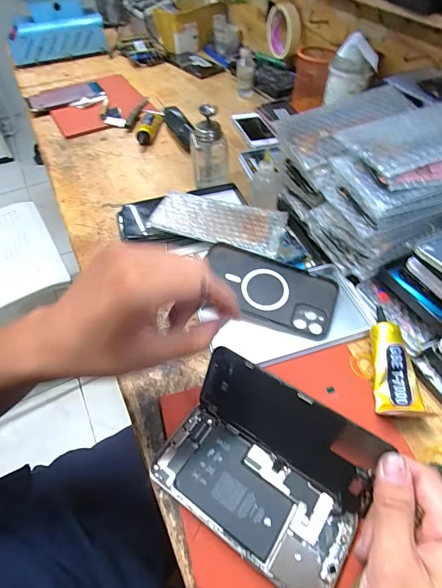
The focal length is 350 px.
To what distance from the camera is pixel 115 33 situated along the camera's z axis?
936 mm

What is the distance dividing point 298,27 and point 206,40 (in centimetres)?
28.9

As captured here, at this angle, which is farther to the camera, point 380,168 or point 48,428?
point 48,428

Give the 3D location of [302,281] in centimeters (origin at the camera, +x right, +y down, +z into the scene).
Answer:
(9.8, -1.6, 42.0)

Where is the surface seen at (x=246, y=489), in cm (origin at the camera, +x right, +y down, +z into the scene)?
(2.1, 16.0, 28.6)

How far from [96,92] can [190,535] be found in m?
0.80

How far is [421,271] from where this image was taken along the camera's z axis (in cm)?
36.1

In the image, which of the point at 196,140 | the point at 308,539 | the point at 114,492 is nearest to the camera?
the point at 308,539

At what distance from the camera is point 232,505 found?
27.9 cm

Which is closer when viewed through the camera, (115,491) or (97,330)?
(97,330)

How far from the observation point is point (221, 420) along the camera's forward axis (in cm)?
32.0

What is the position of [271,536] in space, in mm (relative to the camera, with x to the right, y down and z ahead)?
(38, 185, 266)

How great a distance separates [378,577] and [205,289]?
0.19m

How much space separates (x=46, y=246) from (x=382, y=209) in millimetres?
883

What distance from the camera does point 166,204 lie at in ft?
1.63

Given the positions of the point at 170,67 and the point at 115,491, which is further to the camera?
the point at 170,67

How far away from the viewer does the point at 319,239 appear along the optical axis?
0.44m

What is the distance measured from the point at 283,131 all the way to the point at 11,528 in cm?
55.3

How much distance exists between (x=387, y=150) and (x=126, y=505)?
1.617 ft

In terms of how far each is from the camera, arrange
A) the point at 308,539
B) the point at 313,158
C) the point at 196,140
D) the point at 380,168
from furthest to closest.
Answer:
the point at 196,140
the point at 313,158
the point at 380,168
the point at 308,539

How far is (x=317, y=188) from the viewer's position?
1.311ft

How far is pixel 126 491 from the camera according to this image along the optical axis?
44.6 centimetres

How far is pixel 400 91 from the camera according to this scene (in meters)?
0.43
